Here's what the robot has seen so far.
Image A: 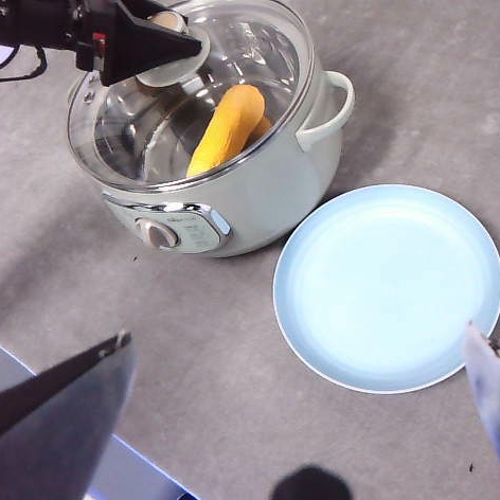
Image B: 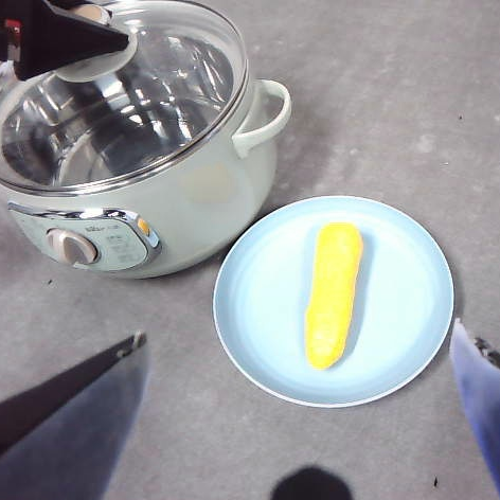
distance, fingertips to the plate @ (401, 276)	0.295m.
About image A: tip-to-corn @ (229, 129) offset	Left 0.070m, up 0.018m, forward 0.348m.
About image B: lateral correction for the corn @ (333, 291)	Right 0.024m.
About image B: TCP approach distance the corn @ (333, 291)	0.230m.
